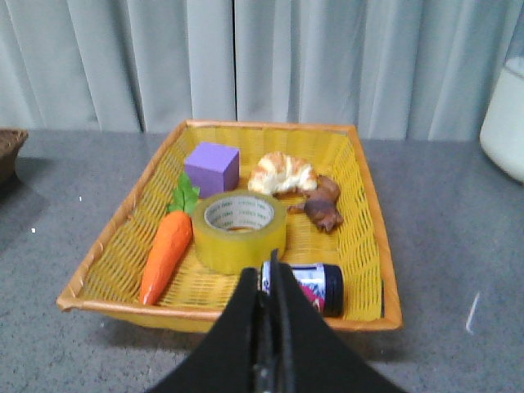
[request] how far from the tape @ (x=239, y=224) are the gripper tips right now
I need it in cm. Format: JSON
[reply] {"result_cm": 40.5}
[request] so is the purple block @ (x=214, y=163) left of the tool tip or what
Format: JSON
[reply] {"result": true}
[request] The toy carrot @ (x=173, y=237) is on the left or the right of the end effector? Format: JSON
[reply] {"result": "left"}
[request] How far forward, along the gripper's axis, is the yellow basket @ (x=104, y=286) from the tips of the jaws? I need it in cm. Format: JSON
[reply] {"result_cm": 23.2}
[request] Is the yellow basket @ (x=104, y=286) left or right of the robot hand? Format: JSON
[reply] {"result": "left"}
